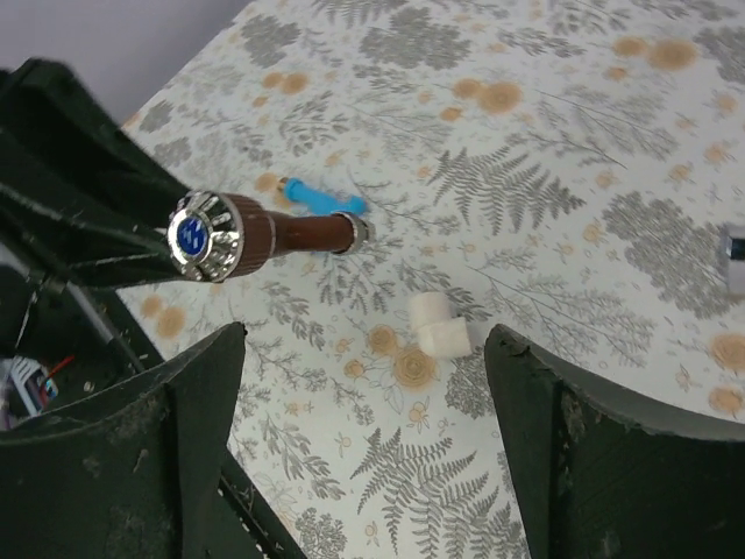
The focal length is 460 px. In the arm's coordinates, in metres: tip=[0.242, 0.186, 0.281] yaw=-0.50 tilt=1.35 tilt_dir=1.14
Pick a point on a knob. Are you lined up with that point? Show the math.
Knob: at (204, 239)
Spot straight below the gripper: (460, 437)
Gap right in the image ≈ -0.063 m
Gap up in the image ≈ 0.045 m
Image right, in the arm's axes = (cos(yaw), sin(yaw)) = (cos(-0.50), sin(-0.50)) = (0.878, -0.479)
Image up, in the arm's axes = (-sin(yaw), cos(yaw)) = (0.479, 0.878)
Move = gap right * image right + gap up * image up = -0.063 * (0.878, -0.479) + 0.045 * (0.479, 0.878) = (-0.034, 0.070) m
New position = tip + move = (0.242, 0.186) + (-0.034, 0.070) = (0.208, 0.256) m
Length of the move = sqrt((-0.034)^2 + 0.070^2) = 0.078 m
Lined up (within 0.02 m)? 0.078 >= 0.02, so no
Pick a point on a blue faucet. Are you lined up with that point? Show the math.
Blue faucet: at (317, 192)
Spot straight below the gripper: (460, 437)
Gap right in the image ≈ -0.128 m
Gap up in the image ≈ 0.262 m
Image right, in the arm's axes = (cos(yaw), sin(yaw)) = (cos(-0.50), sin(-0.50)) = (0.878, -0.479)
Image up, in the arm's axes = (-sin(yaw), cos(yaw)) = (0.479, 0.878)
Move = gap right * image right + gap up * image up = -0.128 * (0.878, -0.479) + 0.262 * (0.479, 0.878) = (0.013, 0.291) m
New position = tip + move = (0.242, 0.186) + (0.013, 0.291) = (0.255, 0.477) m
Length of the move = sqrt(0.013^2 + 0.291^2) = 0.291 m
Lined up (within 0.02 m)? 0.291 >= 0.02, so no
